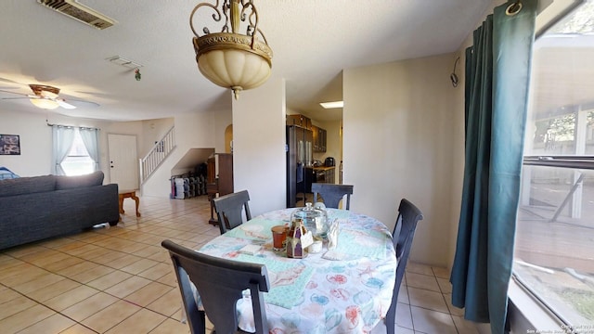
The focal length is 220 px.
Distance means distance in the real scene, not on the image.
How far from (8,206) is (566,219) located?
520 centimetres

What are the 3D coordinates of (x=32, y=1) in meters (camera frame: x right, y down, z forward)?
(-1.86, -1.17, 1.54)

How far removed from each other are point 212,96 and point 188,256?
3994 millimetres

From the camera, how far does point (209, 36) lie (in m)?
1.03

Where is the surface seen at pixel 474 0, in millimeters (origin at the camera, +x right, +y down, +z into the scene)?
(1247, -1169, 1535)

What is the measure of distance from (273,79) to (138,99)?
3077mm

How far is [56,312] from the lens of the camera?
1.77 metres

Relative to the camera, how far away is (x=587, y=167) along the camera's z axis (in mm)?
895

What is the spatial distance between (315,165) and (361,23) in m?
4.33

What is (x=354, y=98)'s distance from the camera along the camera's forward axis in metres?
2.72

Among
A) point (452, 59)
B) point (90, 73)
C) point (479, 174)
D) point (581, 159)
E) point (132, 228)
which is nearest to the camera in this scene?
point (581, 159)

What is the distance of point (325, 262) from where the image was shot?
1074 millimetres

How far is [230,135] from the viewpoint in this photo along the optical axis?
18.8 ft

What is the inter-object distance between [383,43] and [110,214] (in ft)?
16.0

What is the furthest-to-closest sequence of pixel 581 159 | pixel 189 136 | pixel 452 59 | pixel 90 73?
pixel 189 136 → pixel 90 73 → pixel 452 59 → pixel 581 159

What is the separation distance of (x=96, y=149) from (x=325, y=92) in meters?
7.39

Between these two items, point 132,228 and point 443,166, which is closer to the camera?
point 443,166

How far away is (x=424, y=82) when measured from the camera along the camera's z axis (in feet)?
7.97

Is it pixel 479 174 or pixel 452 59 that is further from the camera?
pixel 452 59

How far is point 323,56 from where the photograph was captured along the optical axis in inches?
95.0

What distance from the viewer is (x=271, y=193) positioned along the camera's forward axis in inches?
128

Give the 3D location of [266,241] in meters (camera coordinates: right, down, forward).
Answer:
(-0.19, 0.46, 1.34)

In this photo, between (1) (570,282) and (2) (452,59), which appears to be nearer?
(1) (570,282)
